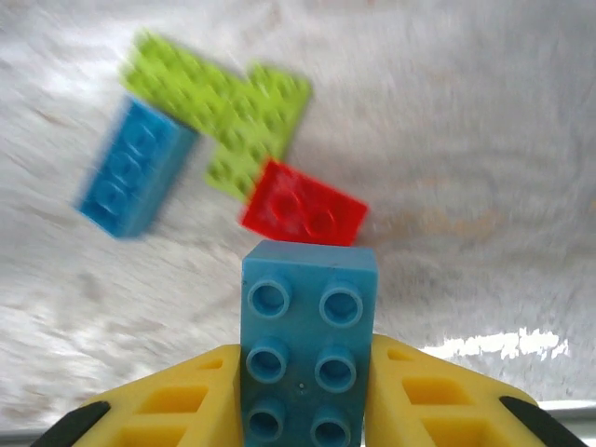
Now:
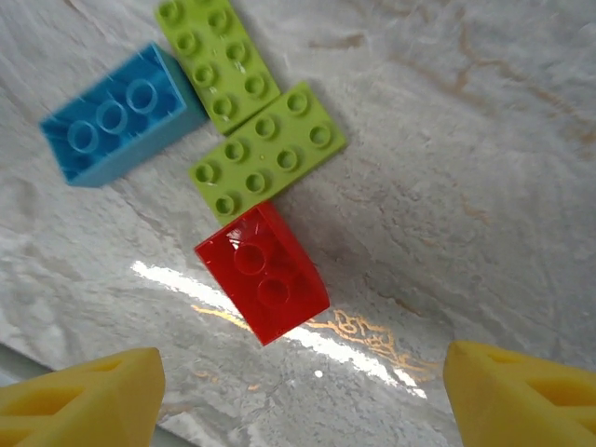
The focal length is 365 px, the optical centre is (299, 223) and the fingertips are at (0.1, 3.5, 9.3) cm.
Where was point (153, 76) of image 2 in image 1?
[146, 123]
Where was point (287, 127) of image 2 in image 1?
[260, 100]
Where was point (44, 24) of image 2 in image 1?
[44, 146]
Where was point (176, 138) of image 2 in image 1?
[180, 162]
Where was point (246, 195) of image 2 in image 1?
[257, 168]
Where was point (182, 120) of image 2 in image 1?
[179, 143]
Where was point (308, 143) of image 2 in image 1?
[282, 101]
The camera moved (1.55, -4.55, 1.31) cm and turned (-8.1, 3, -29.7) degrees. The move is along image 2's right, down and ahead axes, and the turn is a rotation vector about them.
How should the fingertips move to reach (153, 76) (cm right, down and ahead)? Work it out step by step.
Match in image 1: (146, 123)
Lens distortion: small
Without the rotation = (146, 123) rotated by (8.1, -3, 29.7) degrees = (203, -11)
Shift in y = -11 - 76 = -87 px
Pixels from centre = -11 - 223 = -234 px
Depth = (focal length * move down - pixels from centre * move ahead) / shift = (365 * (-4.55) - (-234) * 1.31) / (-87) = (-1660.75 - (-306.54)) / (-87) = -1354.21 / (-87) = 15.6 cm
Right of the camera = (x - centre x) * depth / focal length = (153 - 299) * 15.6 / 365 = -6.2 cm
Down from the camera = (y - centre y) * depth / focal length = (76 - 223) * 15.6 / 365 = -6.3 cm
From the fingertips = (right, down, depth) - fingertips = (-6.2, -6.3, 15.6) - (0.1, 3.5, 9.3) = (-6.3, -9.8, 6.3) cm
Between the fingers? no
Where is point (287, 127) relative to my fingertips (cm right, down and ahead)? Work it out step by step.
Match in image 1: (260, 100)
Lens distortion: small
Without the rotation = (260, 100) rotated by (8.1, -3, 29.7) degrees = (323, 33)
Shift in y = 33 - 127 = -94 px
Pixels from centre = 33 - 223 = -190 px
Depth = (focal length * move down - pixels from centre * move ahead) / shift = (365 * (-4.55) - (-190) * 1.31) / (-94) = (-1660.75 - (-248.9)) / (-94) = -1411.85 / (-94) = 15.0 cm
Right of the camera = (x - centre x) * depth / focal length = (287 - 299) * 15.0 / 365 = -0.5 cm
Down from the camera = (y - centre y) * depth / focal length = (127 - 223) * 15.0 / 365 = -3.9 cm
From the fingertips = (right, down, depth) - fingertips = (-0.5, -3.9, 15.0) - (0.1, 3.5, 9.3) = (-0.6, -7.4, 5.7) cm
Between the fingers? no
